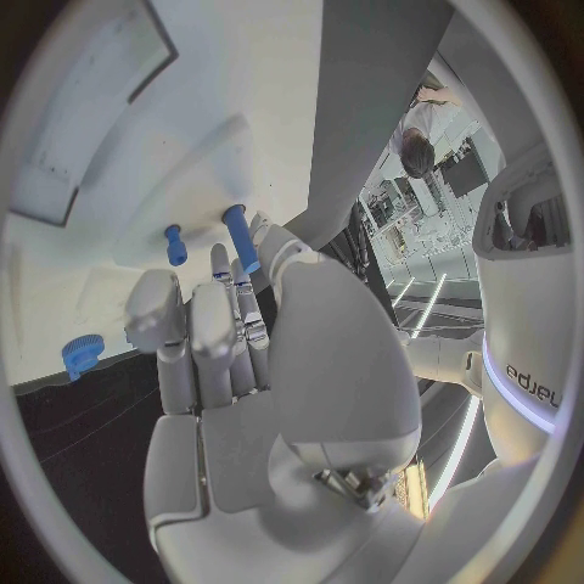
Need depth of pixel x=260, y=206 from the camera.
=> 15.2 centimeters
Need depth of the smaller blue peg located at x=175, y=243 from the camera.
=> 9.1 centimeters
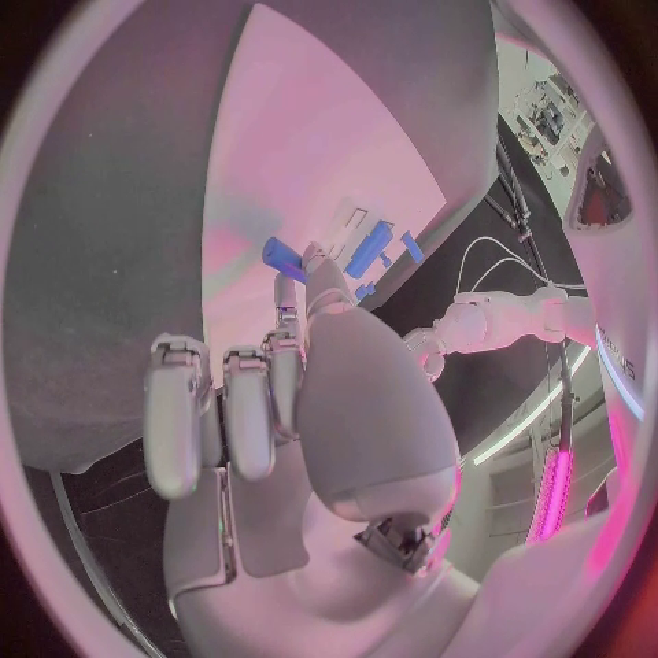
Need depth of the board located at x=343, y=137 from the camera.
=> 9.3 centimeters
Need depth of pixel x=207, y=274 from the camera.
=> 11.5 centimeters
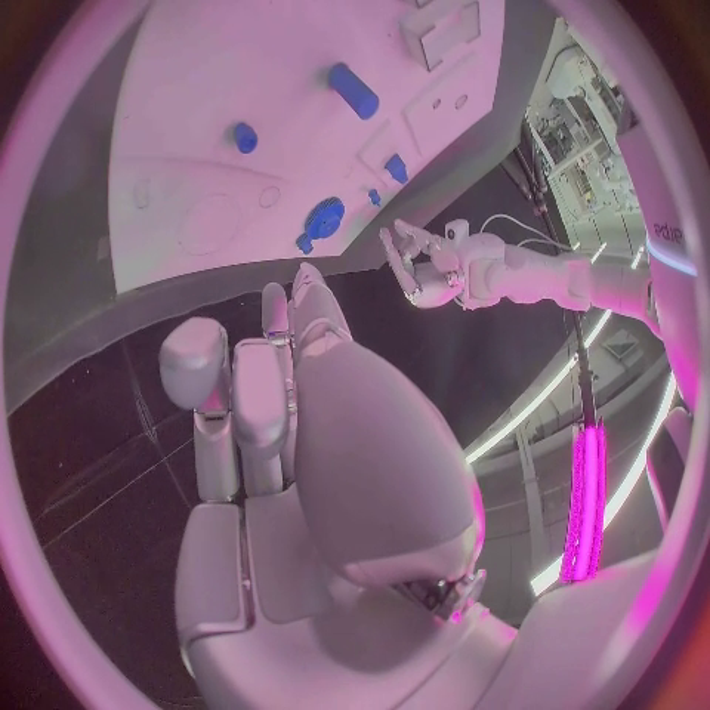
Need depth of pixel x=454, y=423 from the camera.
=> 110.9 centimeters
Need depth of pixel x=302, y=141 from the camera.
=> 13.6 centimeters
